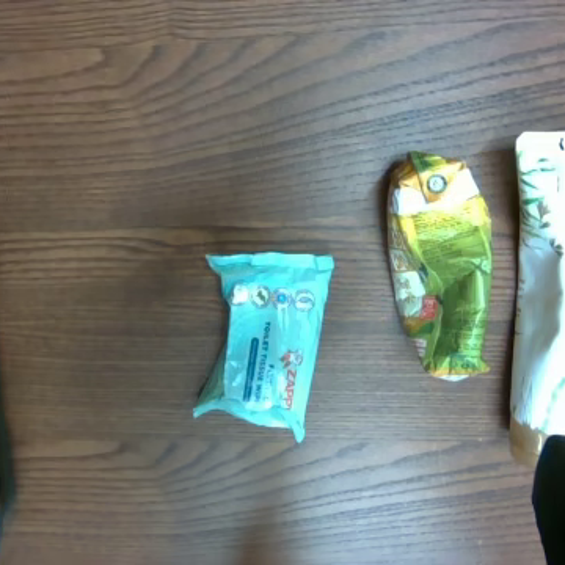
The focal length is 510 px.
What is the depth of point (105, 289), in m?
0.374
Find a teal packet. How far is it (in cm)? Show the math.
Pixel: (275, 283)
Opposite edges: (243, 417), (272, 253)
Span in pixels = √((272 − 243)² + (417 − 253)²) = 167 px
Actual span ≈ 11.9 cm
Depth = focal length × actual span / span in pixels = 510 × 11.9 / 167 = 36.3 cm
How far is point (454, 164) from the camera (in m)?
0.285
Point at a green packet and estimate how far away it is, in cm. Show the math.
Pixel: (438, 214)
Opposite edges: (439, 157), (439, 377)
Span in pixels = 377 − 157 = 220 px
Actual span ≈ 12.9 cm
Depth = focal length × actual span / span in pixels = 510 × 12.9 / 220 = 29.9 cm
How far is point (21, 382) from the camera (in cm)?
39.3
